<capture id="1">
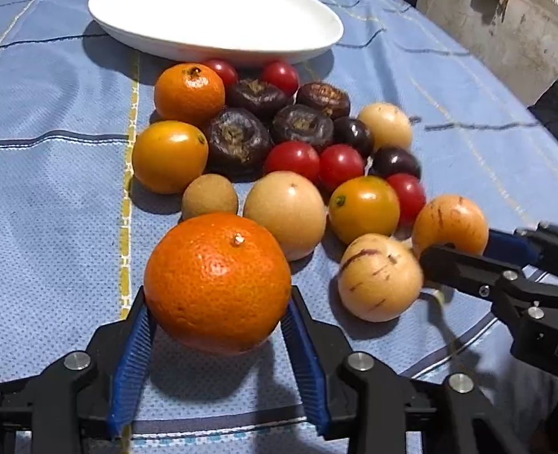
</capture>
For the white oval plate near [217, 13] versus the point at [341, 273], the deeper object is the white oval plate near [217, 13].
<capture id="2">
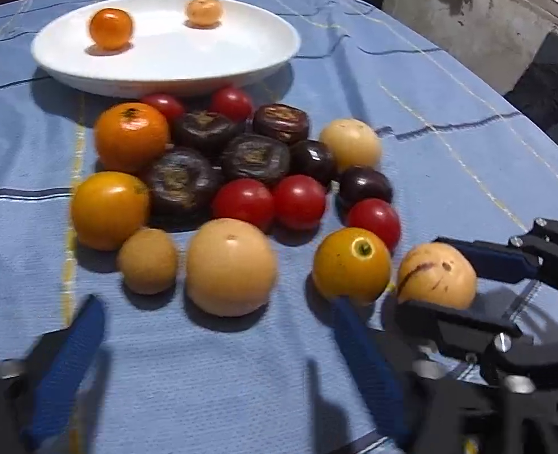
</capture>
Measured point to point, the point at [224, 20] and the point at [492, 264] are 38 cm apart.
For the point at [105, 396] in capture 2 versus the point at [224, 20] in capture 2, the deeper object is the point at [224, 20] in capture 2.
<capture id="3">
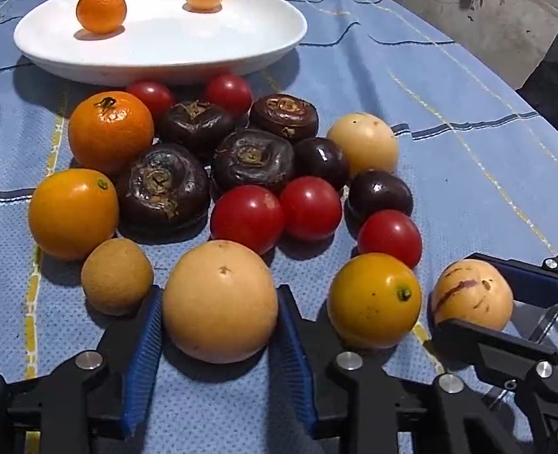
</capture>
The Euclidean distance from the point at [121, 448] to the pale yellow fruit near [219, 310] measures 6 cm.
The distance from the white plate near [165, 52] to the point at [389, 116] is 18 cm.
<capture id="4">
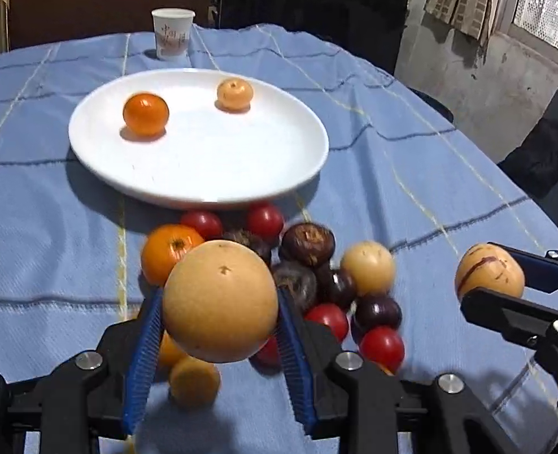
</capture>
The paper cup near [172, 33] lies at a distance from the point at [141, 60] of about 7 cm.
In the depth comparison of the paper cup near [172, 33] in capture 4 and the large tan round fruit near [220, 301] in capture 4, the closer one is the large tan round fruit.
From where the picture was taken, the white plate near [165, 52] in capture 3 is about 24 cm away.
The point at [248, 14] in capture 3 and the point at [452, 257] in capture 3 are 30 cm apart.
